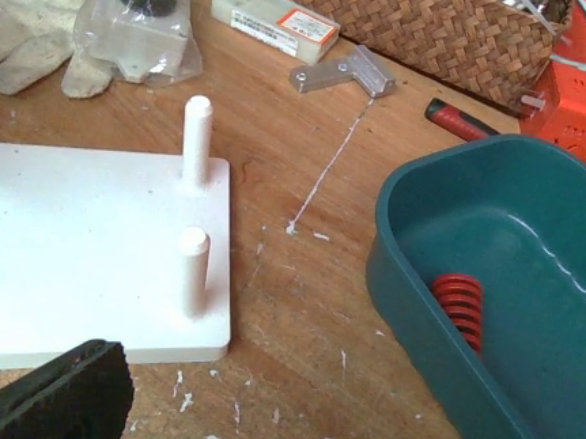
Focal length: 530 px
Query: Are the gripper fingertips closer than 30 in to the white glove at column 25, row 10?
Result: yep
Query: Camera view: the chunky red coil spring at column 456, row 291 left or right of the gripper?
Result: right
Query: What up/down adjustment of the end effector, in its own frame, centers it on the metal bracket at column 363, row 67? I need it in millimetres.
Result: 38 down
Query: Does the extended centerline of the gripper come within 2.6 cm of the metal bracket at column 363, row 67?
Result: nope
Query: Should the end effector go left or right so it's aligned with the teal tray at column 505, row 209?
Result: right
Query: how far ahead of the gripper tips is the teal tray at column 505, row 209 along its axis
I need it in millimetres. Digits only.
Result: 250
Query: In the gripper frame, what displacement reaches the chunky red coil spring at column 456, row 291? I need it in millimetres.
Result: 42 right / 110 down / 159 forward
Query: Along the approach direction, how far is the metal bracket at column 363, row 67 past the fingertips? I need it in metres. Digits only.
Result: 0.352
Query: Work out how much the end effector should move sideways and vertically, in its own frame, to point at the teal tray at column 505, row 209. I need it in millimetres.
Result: 87 right / 111 down
